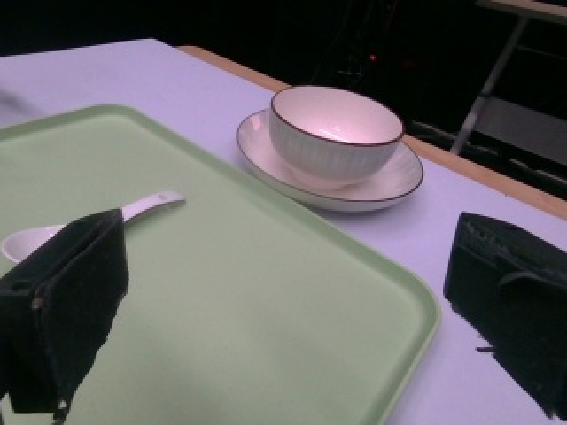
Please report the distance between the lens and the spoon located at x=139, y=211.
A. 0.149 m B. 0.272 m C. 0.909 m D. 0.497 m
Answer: B
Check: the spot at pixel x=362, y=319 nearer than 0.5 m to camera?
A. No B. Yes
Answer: B
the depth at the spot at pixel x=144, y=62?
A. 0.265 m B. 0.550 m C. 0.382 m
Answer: B
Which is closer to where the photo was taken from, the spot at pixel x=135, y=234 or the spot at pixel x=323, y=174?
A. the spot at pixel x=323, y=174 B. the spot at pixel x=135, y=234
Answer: B
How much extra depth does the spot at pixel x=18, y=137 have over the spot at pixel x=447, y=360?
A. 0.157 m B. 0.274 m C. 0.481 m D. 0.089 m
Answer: D
